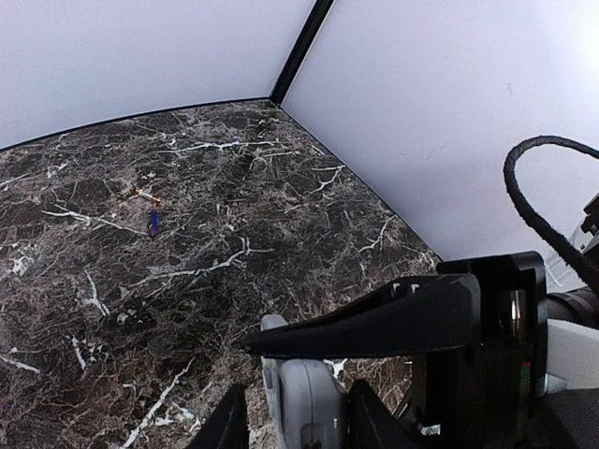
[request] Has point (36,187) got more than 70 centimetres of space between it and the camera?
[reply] no
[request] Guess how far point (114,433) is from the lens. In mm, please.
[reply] 250 millimetres
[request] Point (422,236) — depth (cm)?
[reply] 78.7 centimetres
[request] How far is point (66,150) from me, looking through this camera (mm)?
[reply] 450 millimetres
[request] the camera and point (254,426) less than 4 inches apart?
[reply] yes
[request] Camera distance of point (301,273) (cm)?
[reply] 50.3 centimetres
